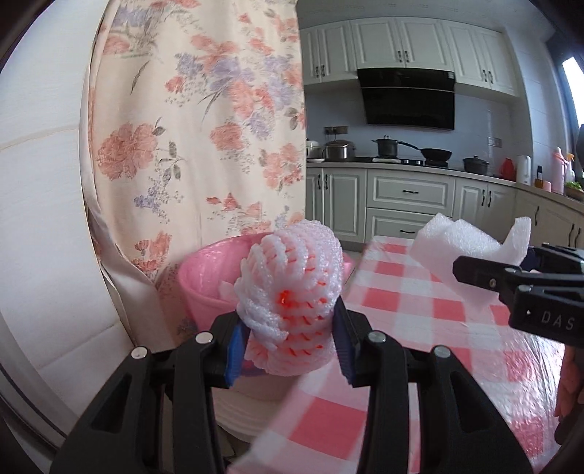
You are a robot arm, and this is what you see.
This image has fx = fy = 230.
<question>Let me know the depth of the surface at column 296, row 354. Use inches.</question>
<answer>4.1 inches or so.</answer>
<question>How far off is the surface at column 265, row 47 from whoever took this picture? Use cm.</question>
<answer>About 48.5 centimeters from the camera.</answer>
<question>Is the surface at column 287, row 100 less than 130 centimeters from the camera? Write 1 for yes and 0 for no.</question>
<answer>1</answer>
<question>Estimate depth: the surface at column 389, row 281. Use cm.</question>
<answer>Depth: 37.5 centimeters.</answer>
